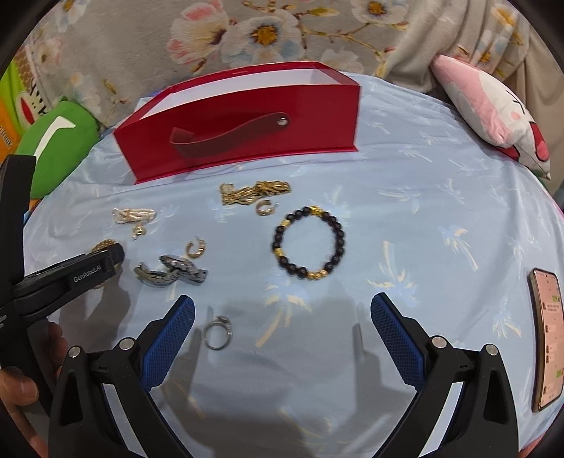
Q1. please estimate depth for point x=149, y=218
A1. Roughly 21.4 cm.

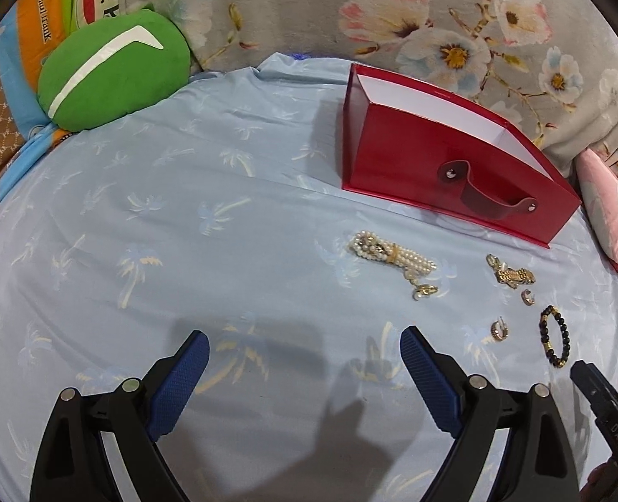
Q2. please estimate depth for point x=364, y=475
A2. Roughly 9.5 cm.

